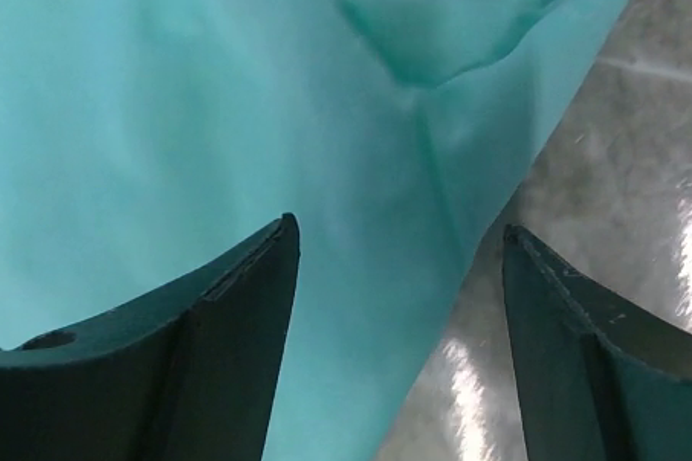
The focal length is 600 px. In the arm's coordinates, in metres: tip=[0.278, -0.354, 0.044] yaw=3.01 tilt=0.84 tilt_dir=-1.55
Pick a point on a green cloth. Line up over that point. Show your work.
Green cloth: at (196, 48)
Where the gripper would land: (412, 227)
Error right in the picture ≈ -0.066 m
Error up in the picture ≈ 0.051 m
Picture right, in the arm's axes = (cos(yaw), sin(yaw)) = (cos(3.01), sin(3.01)) = (-0.991, 0.131)
Picture up, in the arm's axes = (-sin(yaw), cos(yaw)) = (-0.131, -0.991)
Move = error right * picture right + error up * picture up = -0.066 * (-0.991, 0.131) + 0.051 * (-0.131, -0.991) = (0.059, -0.059) m
Goal = tip + move = (0.278, -0.354) + (0.059, -0.059) = (0.337, -0.413) m
Length of the move = sqrt(0.059^2 + (-0.059)^2) = 0.083 m
Already lined up (within 0.02 m)? 0.083 >= 0.02, so no
